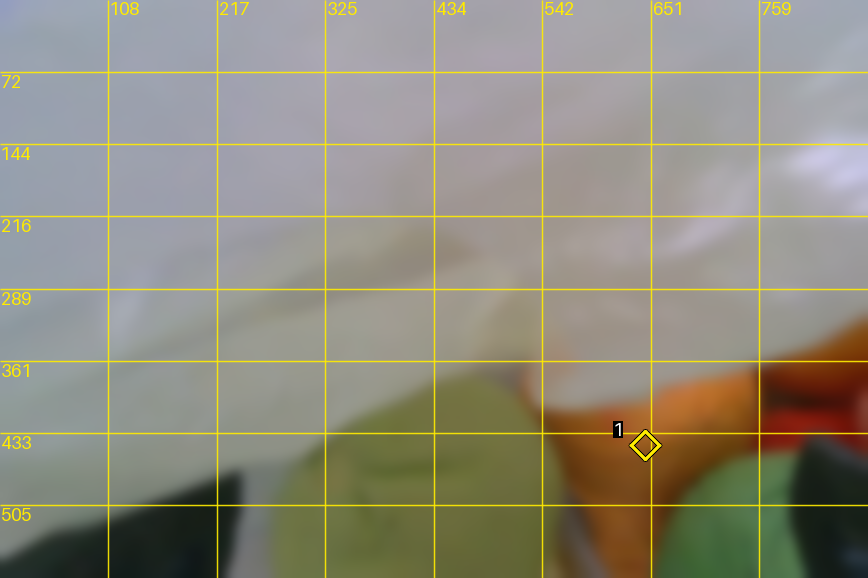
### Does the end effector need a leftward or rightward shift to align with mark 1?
right

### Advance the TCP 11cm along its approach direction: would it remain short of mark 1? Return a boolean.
false

